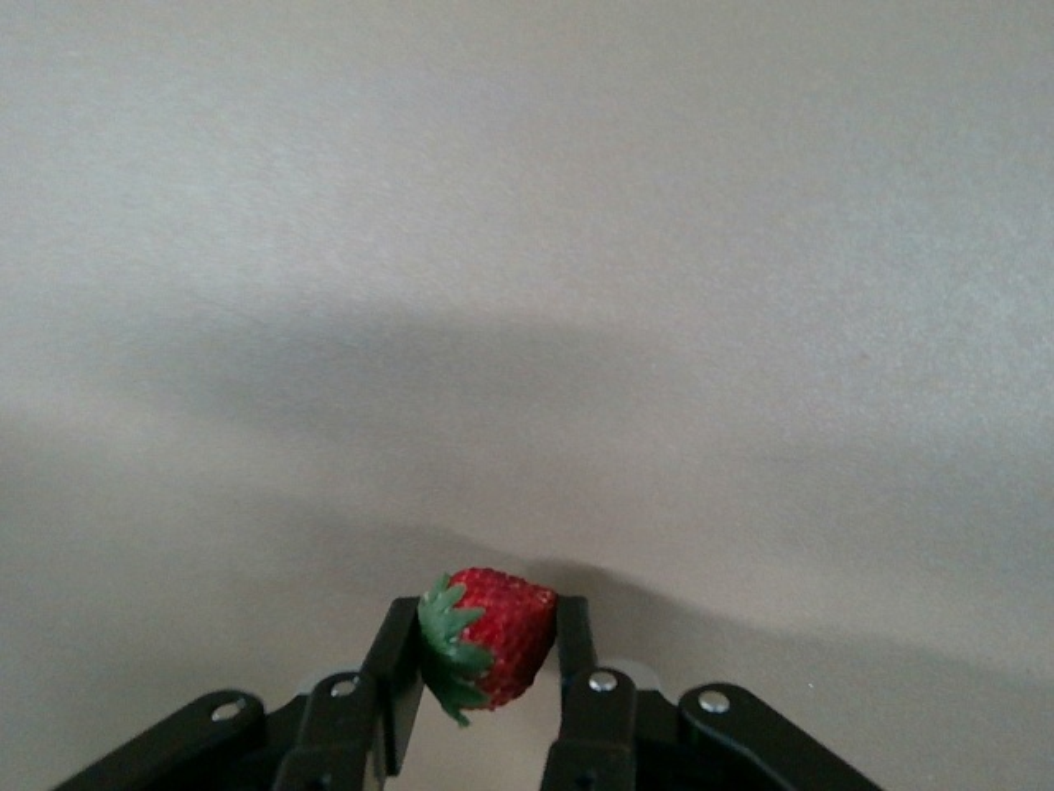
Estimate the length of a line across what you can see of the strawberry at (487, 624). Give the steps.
Actual span ≈ 2.9 cm
Opposite edges: (487, 569), (487, 709)
Span in the image = 709 − 569 = 140 px
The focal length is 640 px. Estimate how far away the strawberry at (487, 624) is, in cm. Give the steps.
Depth = focal length × actual span / span in the image = 640 × 2.9 / 140 = 13.3 cm
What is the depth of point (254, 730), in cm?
10.7
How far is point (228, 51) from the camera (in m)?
0.176
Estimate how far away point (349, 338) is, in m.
0.177
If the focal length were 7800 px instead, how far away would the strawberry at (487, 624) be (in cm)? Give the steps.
Depth = focal length × actual span / span in the image = 7800 × 2.9 / 140 = 161.6 cm
